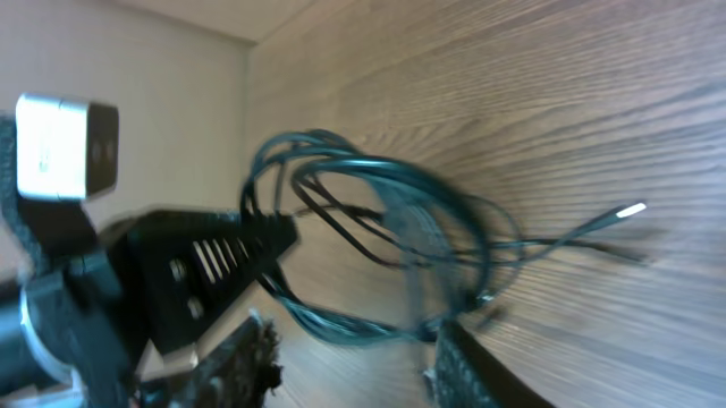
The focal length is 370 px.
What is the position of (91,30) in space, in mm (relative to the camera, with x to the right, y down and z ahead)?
(-517, -332, 702)

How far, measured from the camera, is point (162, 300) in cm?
17.0

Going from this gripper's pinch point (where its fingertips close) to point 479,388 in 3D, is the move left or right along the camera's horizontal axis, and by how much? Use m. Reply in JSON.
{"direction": "right", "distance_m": 0.021}

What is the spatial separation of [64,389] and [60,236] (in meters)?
0.073

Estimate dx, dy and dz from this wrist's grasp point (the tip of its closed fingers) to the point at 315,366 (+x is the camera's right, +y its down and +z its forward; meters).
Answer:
(-0.075, 0.247, 0.533)

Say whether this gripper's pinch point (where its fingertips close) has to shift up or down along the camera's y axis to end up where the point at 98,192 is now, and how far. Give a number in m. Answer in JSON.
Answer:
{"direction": "up", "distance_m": 0.040}

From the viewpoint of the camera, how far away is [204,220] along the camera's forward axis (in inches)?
7.47

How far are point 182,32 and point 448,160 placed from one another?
2.336 feet

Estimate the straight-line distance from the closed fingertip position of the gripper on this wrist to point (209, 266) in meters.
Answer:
0.115

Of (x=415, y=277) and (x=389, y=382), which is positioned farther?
(x=389, y=382)

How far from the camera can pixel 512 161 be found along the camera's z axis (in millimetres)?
351

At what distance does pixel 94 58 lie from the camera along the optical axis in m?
0.708

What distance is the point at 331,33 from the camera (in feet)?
1.969

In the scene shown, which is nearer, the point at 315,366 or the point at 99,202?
the point at 315,366

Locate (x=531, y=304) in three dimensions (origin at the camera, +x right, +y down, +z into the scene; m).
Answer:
(0.157, 0.093, 0.334)

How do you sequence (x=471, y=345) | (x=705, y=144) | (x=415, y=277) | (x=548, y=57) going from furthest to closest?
(x=415, y=277)
(x=548, y=57)
(x=705, y=144)
(x=471, y=345)

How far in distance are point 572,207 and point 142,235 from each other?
31.2cm

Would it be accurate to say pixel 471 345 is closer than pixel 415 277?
Yes

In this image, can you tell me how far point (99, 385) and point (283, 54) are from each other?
27.63 inches

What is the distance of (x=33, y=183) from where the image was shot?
0.149 m

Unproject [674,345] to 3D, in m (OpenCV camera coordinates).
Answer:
(0.220, 0.100, 0.254)

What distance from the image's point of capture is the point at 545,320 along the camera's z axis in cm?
32.5

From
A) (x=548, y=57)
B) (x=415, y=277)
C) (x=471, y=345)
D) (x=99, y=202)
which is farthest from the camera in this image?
(x=99, y=202)

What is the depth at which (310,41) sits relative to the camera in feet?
2.144

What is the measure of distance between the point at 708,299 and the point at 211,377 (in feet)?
1.030

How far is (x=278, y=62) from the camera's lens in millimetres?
754

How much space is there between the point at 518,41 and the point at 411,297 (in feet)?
0.992
